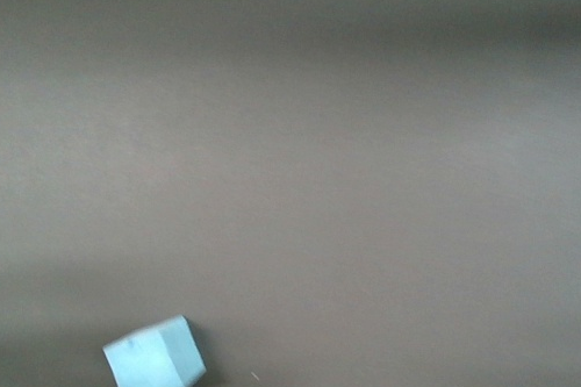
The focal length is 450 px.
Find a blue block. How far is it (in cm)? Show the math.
Location: (156, 364)
Endpoints: (115, 379), (196, 347)
Span in the image = √((196 - 115)² + (379 - 347)²) = 87 px
Actual span ≈ 8.0 cm
Distance = focal length × actual span / span in the image = 450 × 8.0 / 87 = 41.4 cm
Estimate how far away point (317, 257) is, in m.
0.441
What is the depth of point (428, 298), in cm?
43.4
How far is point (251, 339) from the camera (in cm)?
45.5
